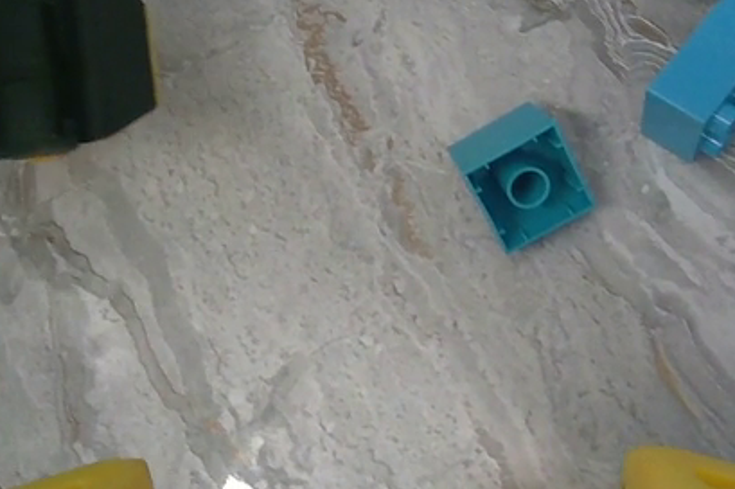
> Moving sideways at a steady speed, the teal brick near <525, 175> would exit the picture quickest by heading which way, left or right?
right
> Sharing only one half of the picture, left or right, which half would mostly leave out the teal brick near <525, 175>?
left
